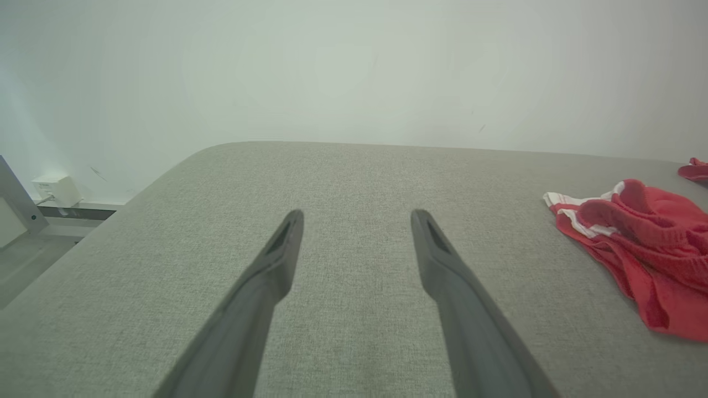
how far is the spot at (485, 171) from the spot at (518, 190) in real life
Roughly is fine.

6cm

how far between the spot at (277, 204) and the spot at (374, 141)
Roughly is fine.

42cm

camera to the spot at (237, 181) distance pls
Roughly is fine.

36cm

Guess how far the spot at (277, 204) is from the lens. Roughly is fine.

31cm

What's the camera's distance to the spot at (518, 190)? Roughly is fine.

34cm

